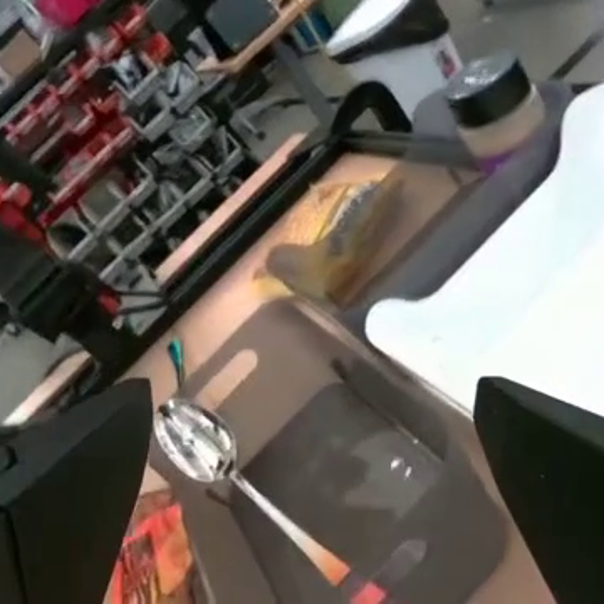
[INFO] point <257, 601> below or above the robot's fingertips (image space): below
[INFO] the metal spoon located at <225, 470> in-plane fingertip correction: 3.2 centimeters left / 16.0 centimeters down
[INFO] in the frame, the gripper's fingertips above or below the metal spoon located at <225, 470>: above
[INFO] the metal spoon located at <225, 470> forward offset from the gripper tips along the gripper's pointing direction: 18.6 centimeters
